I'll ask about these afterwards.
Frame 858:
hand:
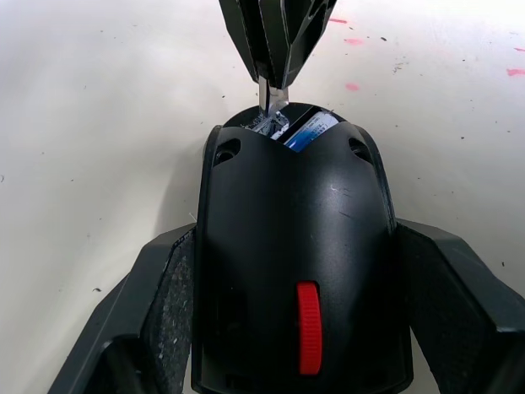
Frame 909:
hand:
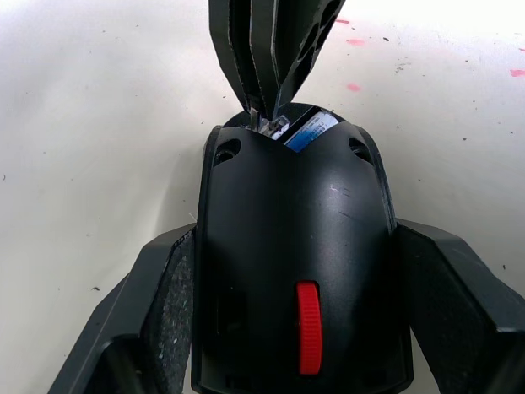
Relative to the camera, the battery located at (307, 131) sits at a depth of 10.7 cm.
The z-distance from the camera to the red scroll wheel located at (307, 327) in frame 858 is 7.5 cm.
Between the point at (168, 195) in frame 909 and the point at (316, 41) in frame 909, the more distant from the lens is the point at (168, 195) in frame 909.
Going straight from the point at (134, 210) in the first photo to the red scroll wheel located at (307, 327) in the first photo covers 7.3 cm.
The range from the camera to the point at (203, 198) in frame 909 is 10.3 cm.
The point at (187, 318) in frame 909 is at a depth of 7.6 cm.
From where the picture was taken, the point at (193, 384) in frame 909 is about 7.7 cm away.
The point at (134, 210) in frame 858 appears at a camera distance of 11.6 cm.
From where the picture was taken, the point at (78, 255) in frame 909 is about 11.1 cm away.
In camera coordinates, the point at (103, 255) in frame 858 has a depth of 10.6 cm.
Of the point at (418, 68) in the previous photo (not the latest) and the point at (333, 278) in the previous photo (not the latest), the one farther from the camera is the point at (418, 68) in the previous photo (not the latest).
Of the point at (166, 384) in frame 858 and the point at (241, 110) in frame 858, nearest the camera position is the point at (166, 384) in frame 858.
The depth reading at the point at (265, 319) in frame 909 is 7.9 cm.
